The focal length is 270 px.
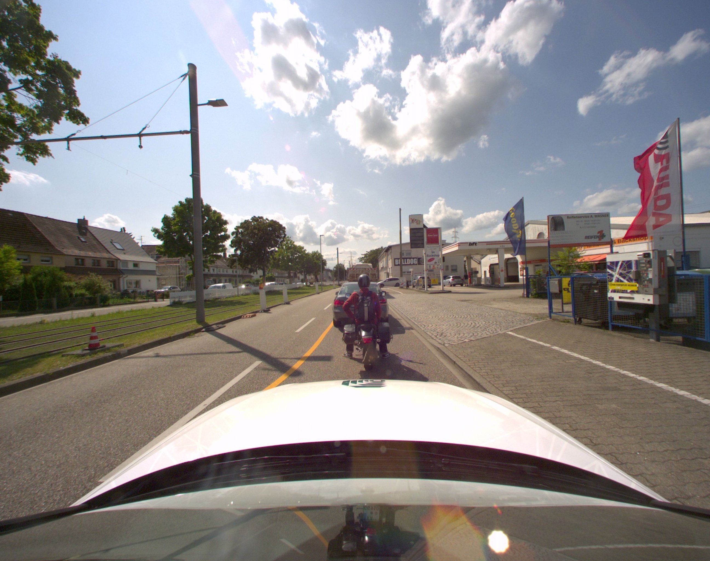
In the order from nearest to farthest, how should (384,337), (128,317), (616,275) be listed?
(384,337)
(616,275)
(128,317)

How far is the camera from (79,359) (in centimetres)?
548

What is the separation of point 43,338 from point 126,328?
2.12 meters

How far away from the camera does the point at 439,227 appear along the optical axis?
25453 millimetres

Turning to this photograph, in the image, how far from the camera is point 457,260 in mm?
59466

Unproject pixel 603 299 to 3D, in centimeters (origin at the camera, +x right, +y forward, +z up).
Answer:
(578, 631, -49)

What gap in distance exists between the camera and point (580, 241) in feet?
27.1

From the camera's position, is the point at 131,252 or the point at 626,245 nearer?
the point at 626,245

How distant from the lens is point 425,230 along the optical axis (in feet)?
83.8

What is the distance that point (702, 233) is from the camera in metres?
20.3

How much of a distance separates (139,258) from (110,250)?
12.6 ft

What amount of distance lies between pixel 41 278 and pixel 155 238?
900 centimetres

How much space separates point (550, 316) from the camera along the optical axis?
27.0 feet

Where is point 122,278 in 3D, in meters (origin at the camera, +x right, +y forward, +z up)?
(-33.05, 36.89, -0.01)

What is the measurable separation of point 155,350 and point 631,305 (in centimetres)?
1088

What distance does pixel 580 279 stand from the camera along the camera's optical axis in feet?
23.3

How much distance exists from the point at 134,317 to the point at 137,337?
8239 millimetres

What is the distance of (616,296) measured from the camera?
5751mm

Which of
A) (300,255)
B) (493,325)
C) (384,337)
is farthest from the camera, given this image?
(300,255)

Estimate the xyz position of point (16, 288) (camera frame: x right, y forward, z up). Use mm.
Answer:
(-27720, 21462, -757)

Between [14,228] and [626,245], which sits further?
[14,228]

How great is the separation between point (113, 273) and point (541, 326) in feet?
154

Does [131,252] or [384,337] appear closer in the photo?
[384,337]
